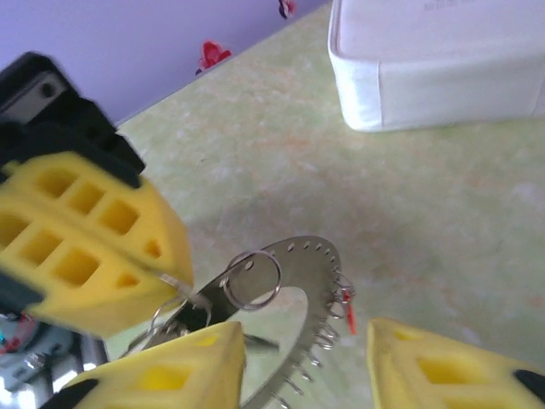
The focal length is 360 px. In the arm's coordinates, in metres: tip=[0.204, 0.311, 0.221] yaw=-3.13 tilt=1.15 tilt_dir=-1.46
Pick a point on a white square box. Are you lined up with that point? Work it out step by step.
White square box: at (432, 49)
Where the gripper would land if it went straight down: below the picture
Error right in the picture ~ 0.108 m
Error up in the picture ~ 0.300 m
Picture right, in the arm's axes = (cos(yaw), sin(yaw)) = (cos(-3.13), sin(-3.13)) = (-1.000, -0.012)
Picture up, in the arm's axes = (-sin(yaw), cos(yaw)) = (0.012, -1.000)
Move = error right * picture right + error up * picture up = 0.108 * (-1.000, -0.012) + 0.300 * (0.012, -1.000) = (-0.104, -0.301) m
Target = tip + move = (0.204, 0.311) + (-0.104, -0.301) = (0.100, 0.010) m
Length of the move = sqrt((-0.104)**2 + (-0.301)**2) = 0.318 m
Lined up (within 0.02 m)? 0.318 >= 0.02, so no
